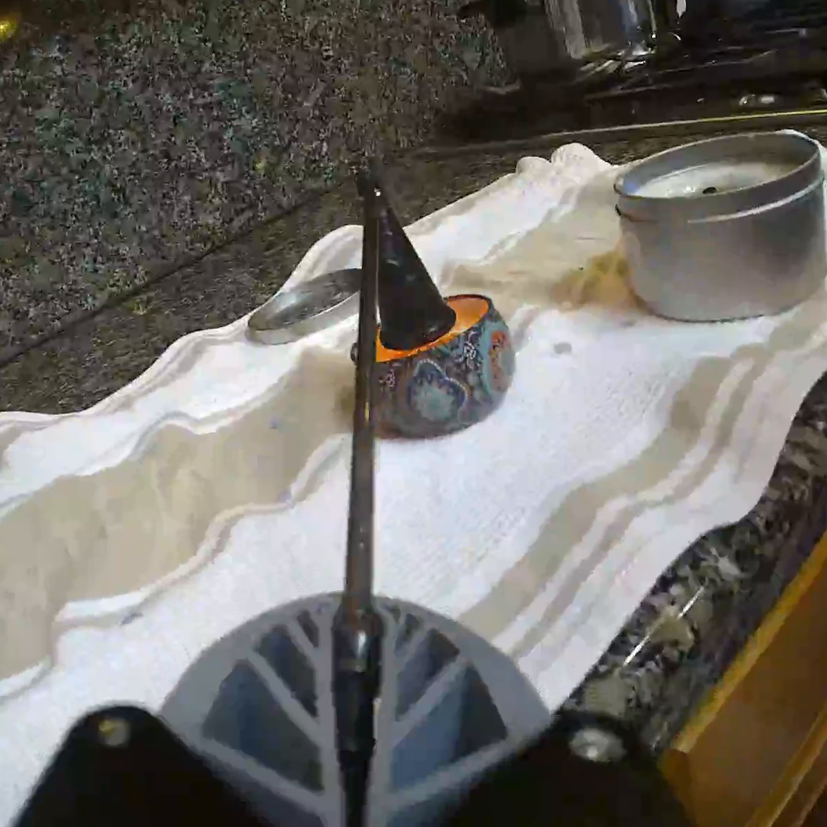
**Does the steel pot at <725, 237> need moving right or left to be centred horizontally in the frame?**
left

**Is the steel pot at <725, 237> broader than 3 centimeters? (yes/no)**
yes

